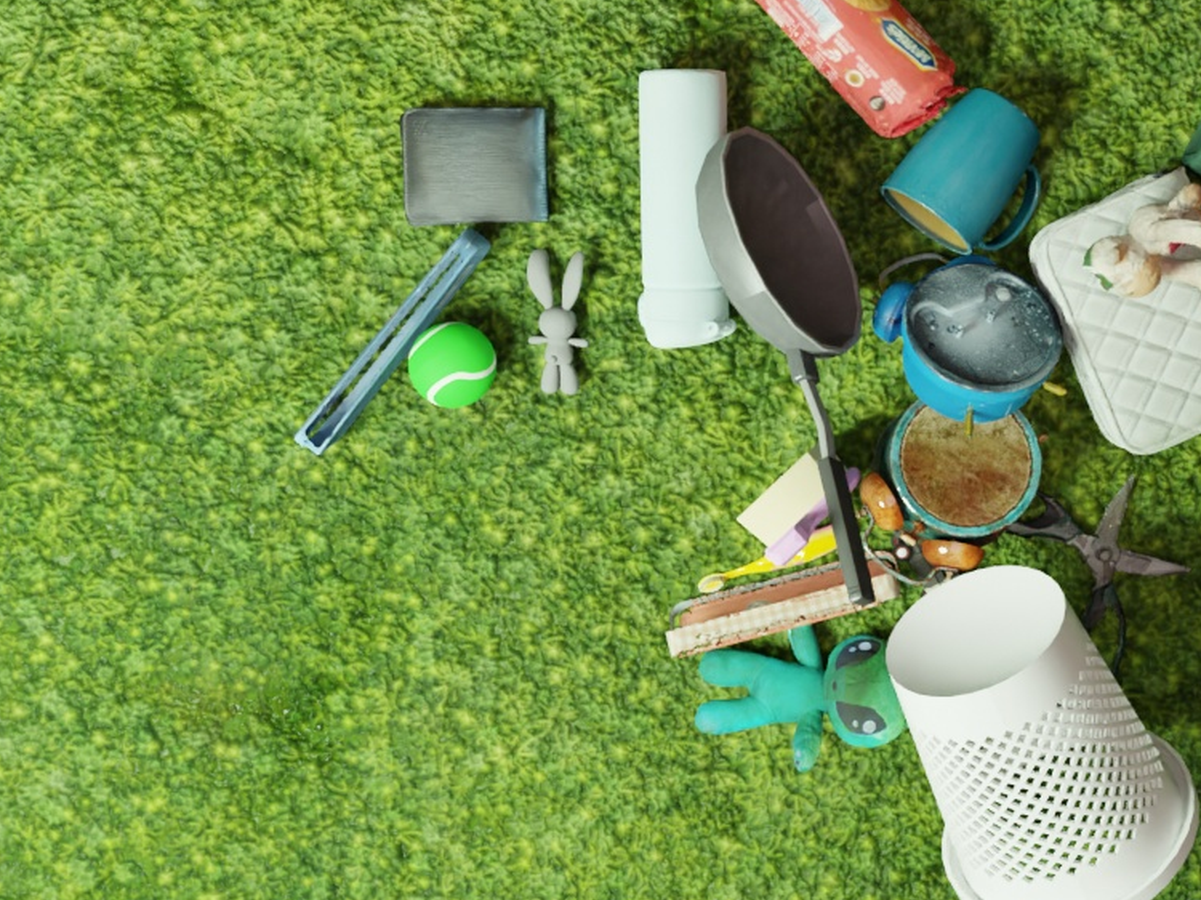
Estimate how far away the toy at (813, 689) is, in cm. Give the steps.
Edge pixels: (694, 719), (905, 720)
True size parallel to the image plane ≈ 16.5 cm
Apparent size = √((905 − 694)² + (720 − 719)²) = 211 px
Focal length ≈ 1470 px
Depth = focal length × true size ÷ apparent size = 1470 × 16.5 ÷ 211 = 115.0 cm
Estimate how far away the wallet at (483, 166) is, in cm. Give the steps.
Edge pixels: (404, 166), (547, 166)
True size parallel to the image plane ≈ 10.9 cm
Apparent size = 547 − 404 = 143 px
Depth = focal length × true size ÷ apparent size = 1470 × 10.9 ÷ 143 = 112.0 cm
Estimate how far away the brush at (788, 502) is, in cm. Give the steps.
Edge pixels: (746, 529), (817, 461)
True size parallel to the image plane ≈ 7.1 cm
Apparent size = √((817 − 746)² + (529 − 461)²) = 98 px
Depth = focal length × true size ÷ apparent size = 1470 × 7.1 ÷ 98 = 106.5 cm
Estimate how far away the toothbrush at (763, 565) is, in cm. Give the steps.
Edge pixels: (699, 592), (834, 537)
True size parallel to the image plane ≈ 11.5 cm
Apparent size = √((834 − 699)² + (592 − 537)²) = 146 px
Depth = focal length × true size ÷ apparent size = 1470 × 11.5 ÷ 146 = 115.8 cm
